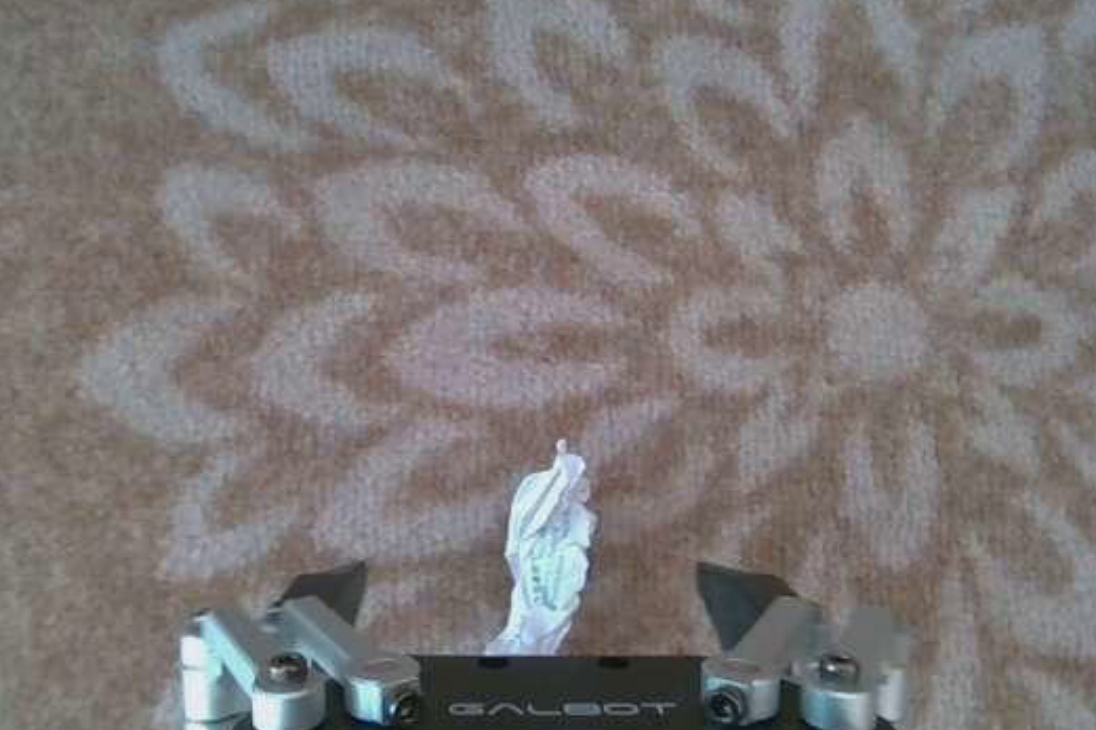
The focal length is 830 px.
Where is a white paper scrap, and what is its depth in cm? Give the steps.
Location: (545, 548)
Edge pixels: (506, 543), (589, 557)
Size in pixels = √((589 − 506)² + (557 − 543)²) = 84 px
Actual size ≈ 2.4 cm
Depth = focal length × actual size / size in pixels = 830 × 2.4 / 84 = 23.7 cm
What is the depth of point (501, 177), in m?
0.256
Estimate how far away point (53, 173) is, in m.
0.251
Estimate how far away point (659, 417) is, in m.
0.249
